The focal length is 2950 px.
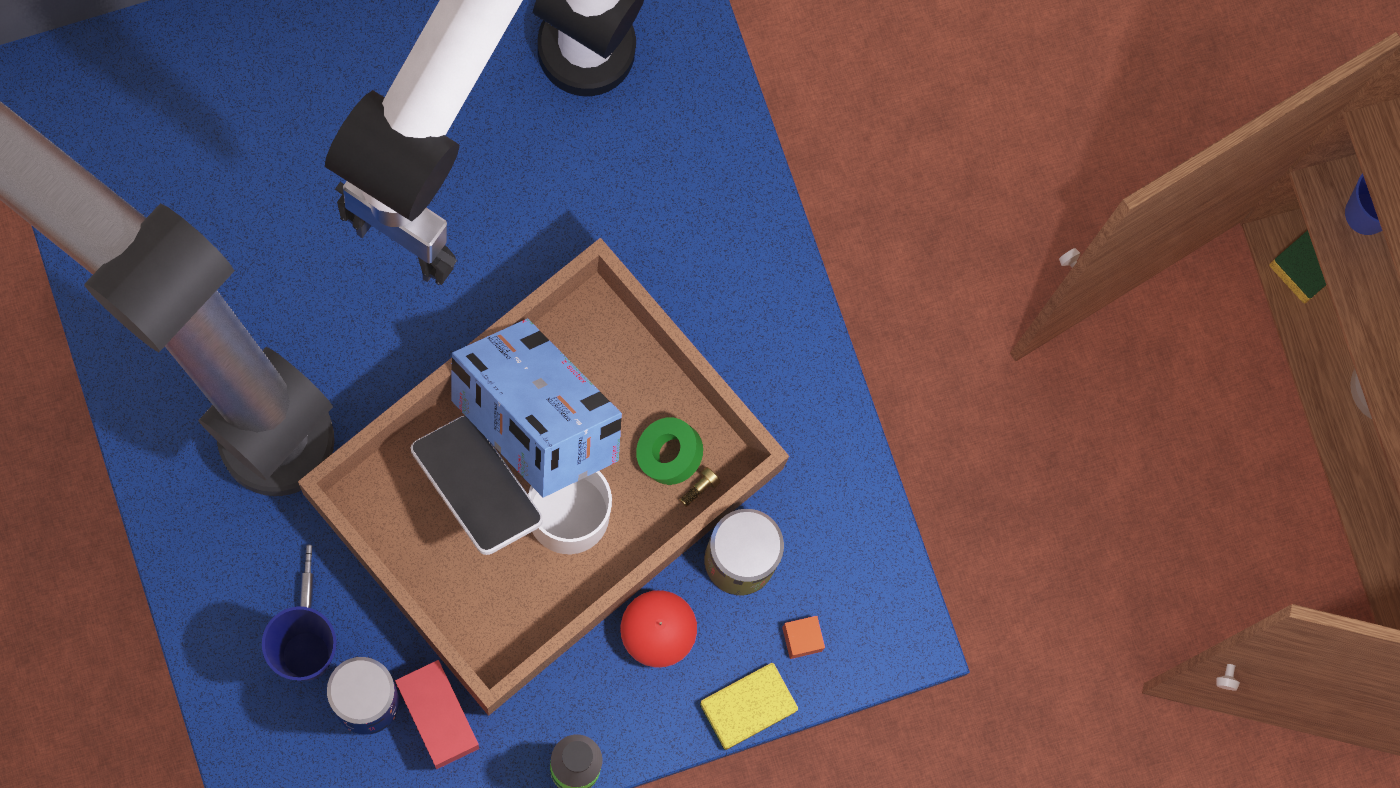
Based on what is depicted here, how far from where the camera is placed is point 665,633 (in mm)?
2979

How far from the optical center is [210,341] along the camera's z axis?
2.699 m

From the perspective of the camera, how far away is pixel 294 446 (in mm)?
2922

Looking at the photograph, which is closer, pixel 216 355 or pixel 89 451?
pixel 216 355

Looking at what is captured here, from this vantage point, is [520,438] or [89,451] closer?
[520,438]

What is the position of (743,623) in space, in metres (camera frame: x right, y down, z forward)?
(0.045, 0.238, 3.058)

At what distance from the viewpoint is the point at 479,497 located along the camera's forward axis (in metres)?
2.977

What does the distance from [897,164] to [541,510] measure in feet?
3.726

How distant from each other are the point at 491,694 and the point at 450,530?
0.197 m

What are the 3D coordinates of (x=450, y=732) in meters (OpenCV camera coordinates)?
(-0.251, 0.340, 2.968)

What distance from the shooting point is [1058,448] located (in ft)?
12.959

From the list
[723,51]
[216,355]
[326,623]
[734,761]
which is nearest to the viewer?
[216,355]

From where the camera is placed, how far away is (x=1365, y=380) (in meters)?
3.722

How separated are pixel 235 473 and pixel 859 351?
3.844 ft

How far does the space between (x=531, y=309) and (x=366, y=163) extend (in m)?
0.541

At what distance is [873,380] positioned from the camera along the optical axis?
3954 millimetres

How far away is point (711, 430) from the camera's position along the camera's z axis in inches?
121.83
